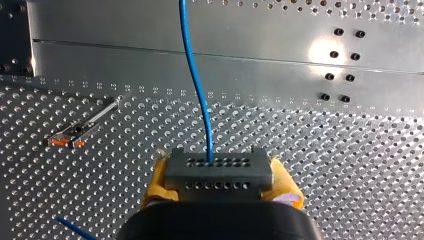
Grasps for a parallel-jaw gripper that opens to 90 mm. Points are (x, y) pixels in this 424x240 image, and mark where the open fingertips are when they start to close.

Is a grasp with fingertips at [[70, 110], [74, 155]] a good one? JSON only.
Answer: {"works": true}

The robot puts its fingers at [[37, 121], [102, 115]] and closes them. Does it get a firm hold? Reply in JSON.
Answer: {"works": false, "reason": "slips"}

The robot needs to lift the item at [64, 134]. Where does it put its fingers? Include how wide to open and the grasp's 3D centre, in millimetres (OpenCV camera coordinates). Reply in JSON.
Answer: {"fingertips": [[40, 135], [105, 132]], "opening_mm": 68, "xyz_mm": [-146, 6, 316]}

